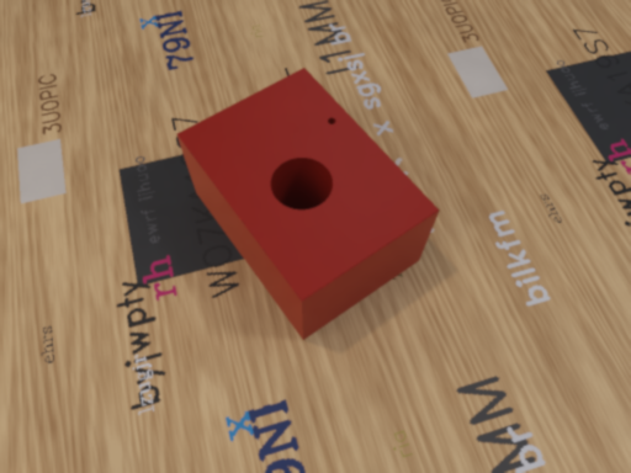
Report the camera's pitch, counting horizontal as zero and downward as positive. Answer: Approximately 62°
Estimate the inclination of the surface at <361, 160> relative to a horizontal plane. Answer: Approximately 0°
